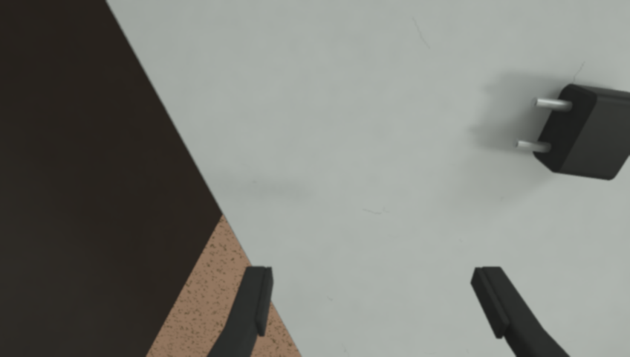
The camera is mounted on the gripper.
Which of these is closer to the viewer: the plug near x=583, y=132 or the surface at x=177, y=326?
the plug near x=583, y=132
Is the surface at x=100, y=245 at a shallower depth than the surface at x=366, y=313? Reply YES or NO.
NO
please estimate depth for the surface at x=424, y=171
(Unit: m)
0.173 m
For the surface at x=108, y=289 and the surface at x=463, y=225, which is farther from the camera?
the surface at x=108, y=289
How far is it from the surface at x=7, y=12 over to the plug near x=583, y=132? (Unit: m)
0.640 m
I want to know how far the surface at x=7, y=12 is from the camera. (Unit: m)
0.448 m
